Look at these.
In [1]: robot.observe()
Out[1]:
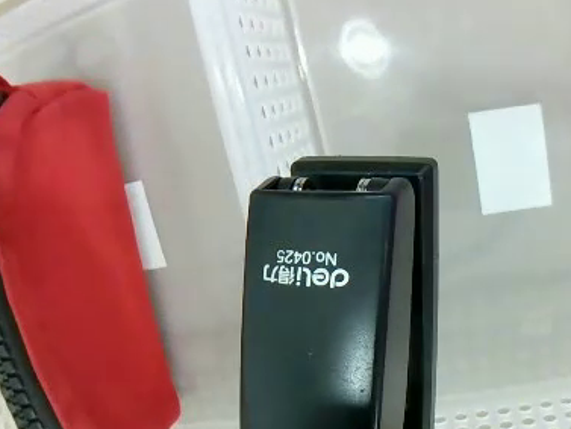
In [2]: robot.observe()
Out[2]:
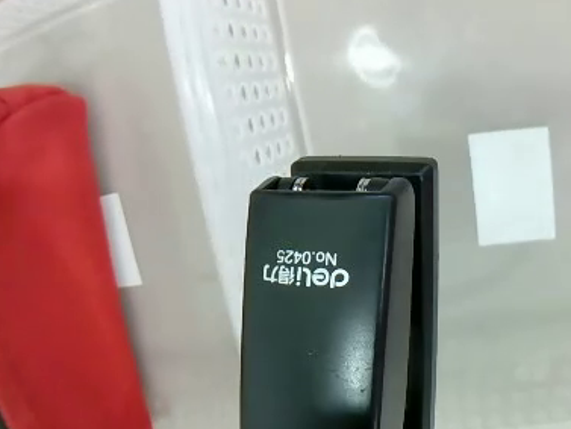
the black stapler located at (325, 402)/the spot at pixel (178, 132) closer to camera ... black stapler located at (325, 402)
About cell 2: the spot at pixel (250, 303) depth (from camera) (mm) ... 90
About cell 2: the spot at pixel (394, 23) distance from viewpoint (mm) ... 225
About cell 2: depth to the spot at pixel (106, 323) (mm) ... 274
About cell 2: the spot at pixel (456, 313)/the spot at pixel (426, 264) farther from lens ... spot at pixel (456, 313)
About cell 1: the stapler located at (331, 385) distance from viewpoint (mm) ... 85
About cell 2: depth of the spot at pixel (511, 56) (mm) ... 214
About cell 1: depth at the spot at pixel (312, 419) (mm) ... 86
